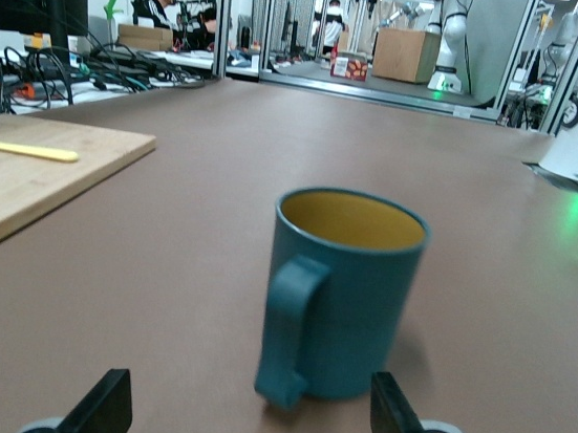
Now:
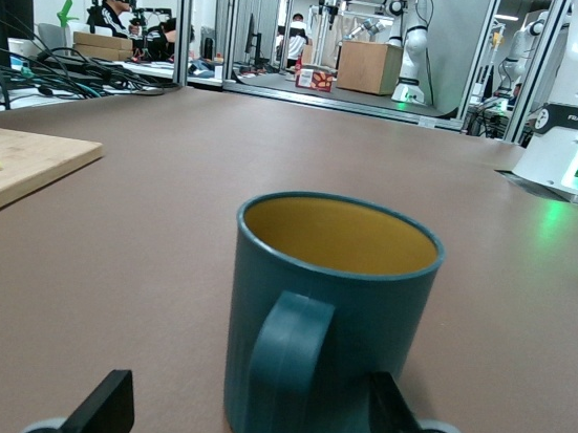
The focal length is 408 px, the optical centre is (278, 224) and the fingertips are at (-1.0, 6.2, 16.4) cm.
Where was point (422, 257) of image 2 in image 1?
[411, 238]
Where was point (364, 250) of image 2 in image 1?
[371, 233]
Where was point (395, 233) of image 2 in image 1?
[396, 220]
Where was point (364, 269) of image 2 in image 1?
[365, 246]
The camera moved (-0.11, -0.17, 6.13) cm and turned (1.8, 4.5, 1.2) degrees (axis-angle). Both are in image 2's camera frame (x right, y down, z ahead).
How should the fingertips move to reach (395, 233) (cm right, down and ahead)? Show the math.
In image 1: (396, 220)
Lens distortion: small
Corrected for the turn = (396, 220) rotated by (-1.8, -4.5, -1.2) degrees = (362, 231)
Disparity in x = 362 − 395 = -33 px
Pixels from centre = 362 − 278 = 84 px
Depth = (focal length × move right − pixels from centre × move ahead) ÷ disparity = (408 × (-0.11) − 84 × 6.13) ÷ (-33) = (-44.88 − 514.92) ÷ (-33) = -559.8 ÷ (-33) = 17.0 cm
Right of the camera = (x − centre x) × depth ÷ focal length = (395 − 278) × 17.0 ÷ 408 = 4.9 cm
Down from the camera = (y − centre y) × depth ÷ focal length = (233 − 224) × 17.0 ÷ 408 = 0.4 cm
From the fingertips = (right, down, depth) − fingertips = (4.9, 0.4, 17.0) − (-1.0, 6.2, 16.4) = (5.9, -5.8, 0.6) cm
Between the fingers? no
